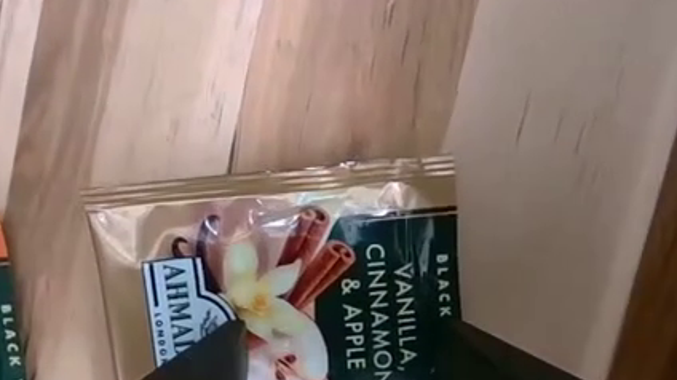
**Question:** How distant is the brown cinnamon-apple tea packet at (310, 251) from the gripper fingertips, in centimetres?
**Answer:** The brown cinnamon-apple tea packet at (310, 251) is 2.0cm away.

